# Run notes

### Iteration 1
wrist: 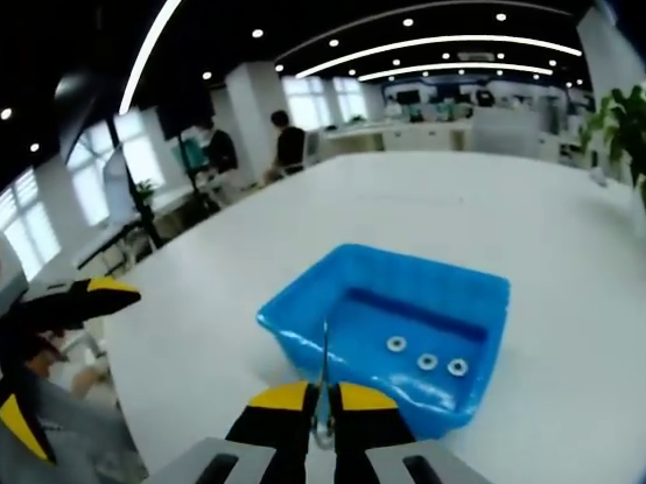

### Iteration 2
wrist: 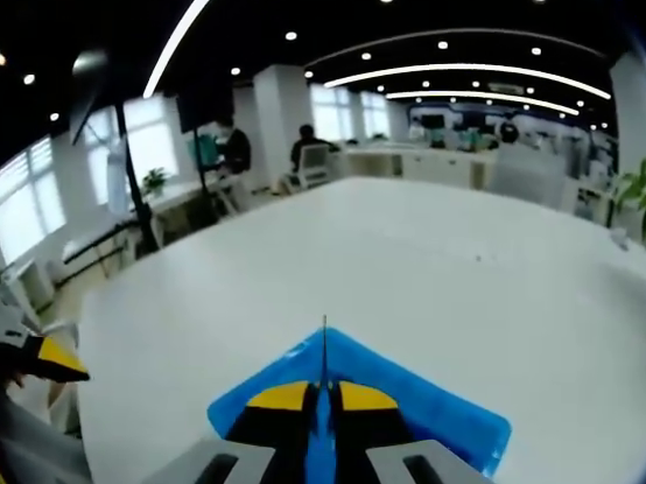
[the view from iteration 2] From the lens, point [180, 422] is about 156mm away.
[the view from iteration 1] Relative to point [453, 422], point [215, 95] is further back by 3408mm.
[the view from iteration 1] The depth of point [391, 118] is 4661mm.
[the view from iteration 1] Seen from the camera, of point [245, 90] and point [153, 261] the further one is point [245, 90].
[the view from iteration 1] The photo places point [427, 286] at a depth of 199mm.
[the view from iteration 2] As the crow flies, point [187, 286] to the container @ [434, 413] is 419mm.
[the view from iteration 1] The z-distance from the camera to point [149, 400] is 169mm.
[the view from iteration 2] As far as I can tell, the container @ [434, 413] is 128mm from the camera.
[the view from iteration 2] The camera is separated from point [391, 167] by 3177mm.
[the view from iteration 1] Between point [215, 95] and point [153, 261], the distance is 4227mm.
